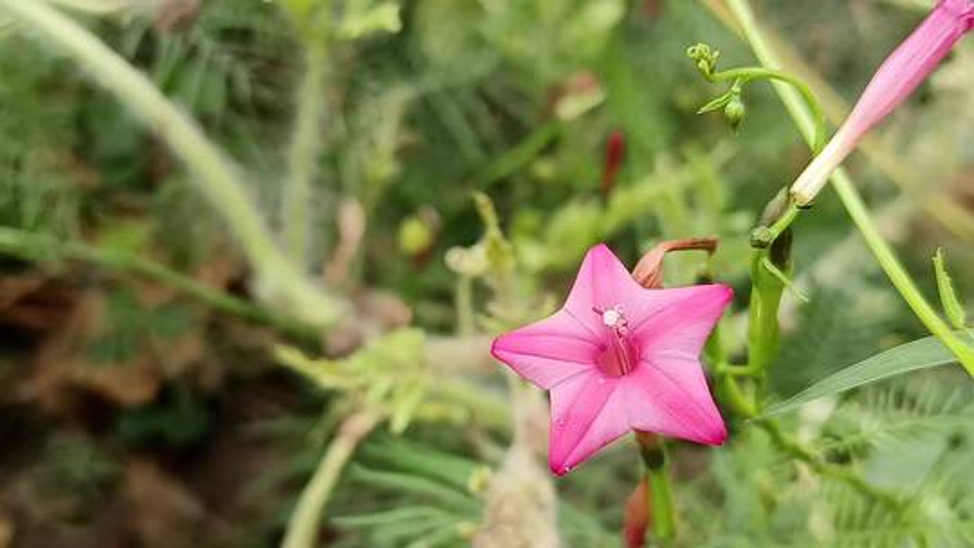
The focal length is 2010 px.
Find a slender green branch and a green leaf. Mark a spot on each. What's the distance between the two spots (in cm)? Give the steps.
Slender green branch: pixel (305, 150), depth ≈ 23.9 cm
Green leaf: pixel (872, 372), depth ≈ 16.9 cm
Difference across the image ≈ 5.9 cm
Depth difference = 23.9 - 16.9 = 7.0 cm
Distance = √(difference across the image² + depth difference²) = √(5.9² + 7.0²) = 9.2 cm
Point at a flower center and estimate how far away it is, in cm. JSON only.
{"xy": [615, 343], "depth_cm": 17.0}
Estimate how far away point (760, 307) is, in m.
0.18
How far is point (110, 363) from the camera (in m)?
0.26
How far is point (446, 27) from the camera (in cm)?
26.2
